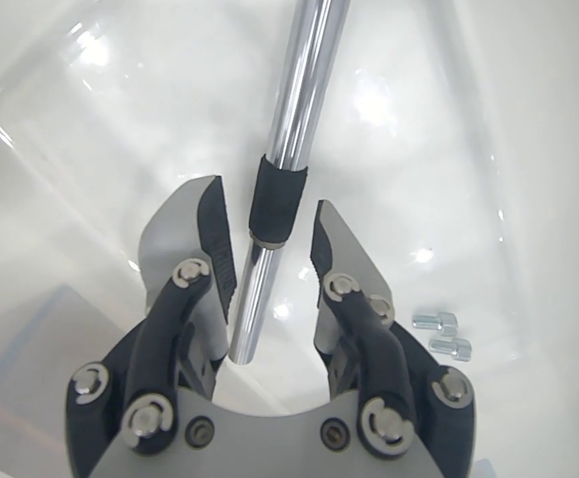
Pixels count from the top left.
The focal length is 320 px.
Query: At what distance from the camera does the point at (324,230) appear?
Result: 117 mm.
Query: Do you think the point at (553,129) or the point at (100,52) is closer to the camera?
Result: The point at (100,52).
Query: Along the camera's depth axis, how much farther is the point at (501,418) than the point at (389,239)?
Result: 110 mm.
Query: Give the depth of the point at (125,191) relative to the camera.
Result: 130 mm.
